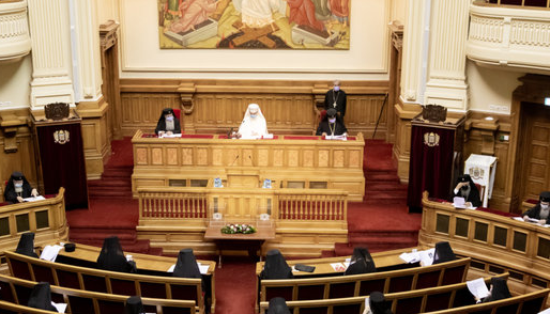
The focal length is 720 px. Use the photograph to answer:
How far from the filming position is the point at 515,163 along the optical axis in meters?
14.1

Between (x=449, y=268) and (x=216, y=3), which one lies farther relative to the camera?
(x=216, y=3)

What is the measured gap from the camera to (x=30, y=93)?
1440 centimetres

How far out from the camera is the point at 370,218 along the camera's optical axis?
13791 mm

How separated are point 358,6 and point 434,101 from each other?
392 cm

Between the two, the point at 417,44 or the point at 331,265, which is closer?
the point at 331,265

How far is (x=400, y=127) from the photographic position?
1507cm

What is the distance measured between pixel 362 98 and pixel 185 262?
8234 millimetres

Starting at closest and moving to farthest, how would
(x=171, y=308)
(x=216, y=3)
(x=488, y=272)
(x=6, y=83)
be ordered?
(x=171, y=308) < (x=488, y=272) < (x=6, y=83) < (x=216, y=3)

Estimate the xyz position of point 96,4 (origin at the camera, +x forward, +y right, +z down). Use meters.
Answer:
(15.58, -3.89, -3.33)

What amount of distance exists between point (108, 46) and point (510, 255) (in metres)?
9.64

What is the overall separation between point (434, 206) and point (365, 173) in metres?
2.76

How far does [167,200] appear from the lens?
12964mm

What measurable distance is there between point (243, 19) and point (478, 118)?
6091 millimetres

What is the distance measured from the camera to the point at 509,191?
14234mm

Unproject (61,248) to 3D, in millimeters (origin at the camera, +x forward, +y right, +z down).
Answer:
(11531, -3430, 1470)

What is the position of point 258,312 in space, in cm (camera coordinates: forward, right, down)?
(1111, -26, 239)

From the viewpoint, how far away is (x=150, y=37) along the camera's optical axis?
56.8 ft

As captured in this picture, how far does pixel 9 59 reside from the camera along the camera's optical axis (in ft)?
44.4

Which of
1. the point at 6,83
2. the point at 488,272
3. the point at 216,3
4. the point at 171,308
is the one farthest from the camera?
the point at 216,3

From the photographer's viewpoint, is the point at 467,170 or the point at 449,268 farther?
the point at 467,170

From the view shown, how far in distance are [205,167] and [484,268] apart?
5.60 metres

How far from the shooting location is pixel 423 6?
1418 centimetres
